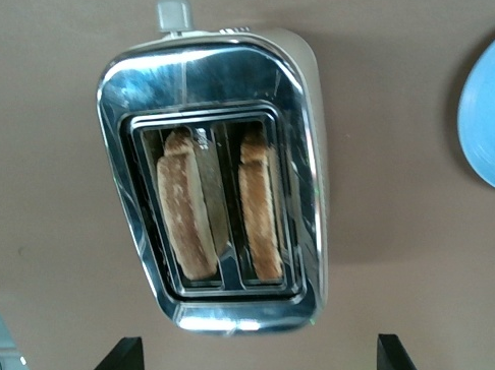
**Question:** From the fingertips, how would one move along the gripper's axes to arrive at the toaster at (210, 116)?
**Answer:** 4.2 centimetres left, 10.6 centimetres up, 11.1 centimetres forward

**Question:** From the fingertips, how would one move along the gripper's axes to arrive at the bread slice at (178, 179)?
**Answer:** 5.9 centimetres left, 6.4 centimetres up, 9.2 centimetres forward

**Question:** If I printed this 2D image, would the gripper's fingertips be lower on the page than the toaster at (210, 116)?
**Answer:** yes

